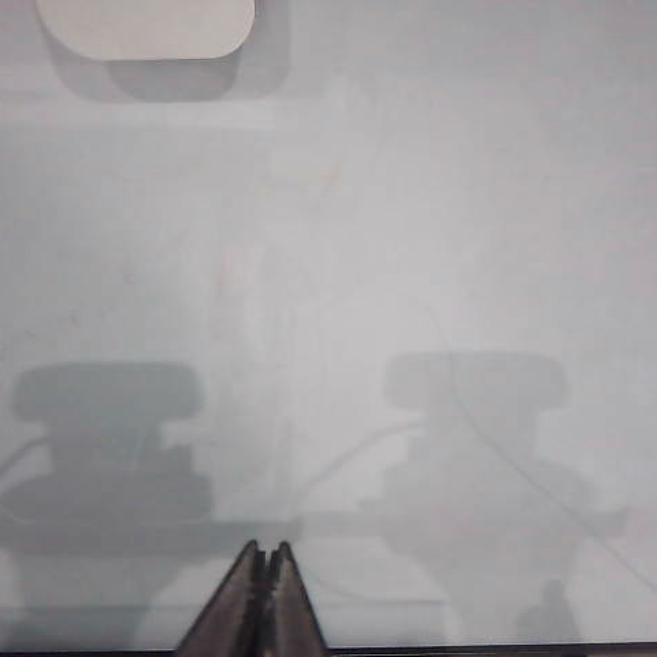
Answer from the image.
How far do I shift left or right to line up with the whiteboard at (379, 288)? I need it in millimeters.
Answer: right by 25
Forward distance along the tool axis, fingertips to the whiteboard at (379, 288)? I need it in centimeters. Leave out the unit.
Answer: 14.5
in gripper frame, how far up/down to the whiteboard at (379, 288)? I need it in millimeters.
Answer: down by 28
